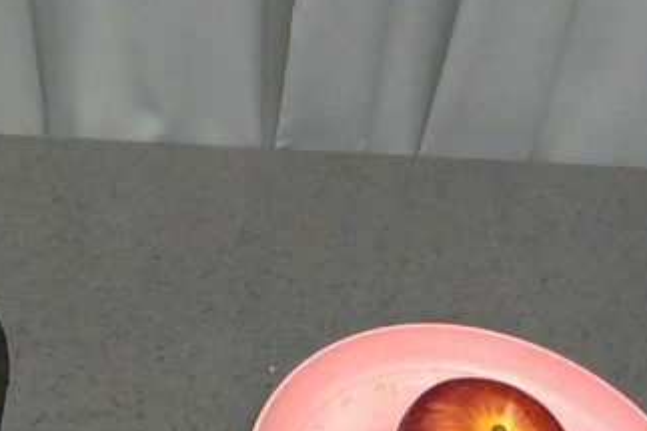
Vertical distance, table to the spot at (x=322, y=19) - 12.4 centimeters
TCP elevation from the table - 27.8 centimeters
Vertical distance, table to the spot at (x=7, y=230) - 0.0 centimeters
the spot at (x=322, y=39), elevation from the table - 10.6 centimeters
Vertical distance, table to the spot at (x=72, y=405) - 0.0 centimeters
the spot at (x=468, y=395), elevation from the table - 7.9 centimeters
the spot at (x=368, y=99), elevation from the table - 5.2 centimeters
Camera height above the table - 34.9 centimeters
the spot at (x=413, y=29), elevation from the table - 11.5 centimeters
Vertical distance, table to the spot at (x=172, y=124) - 1.8 centimeters
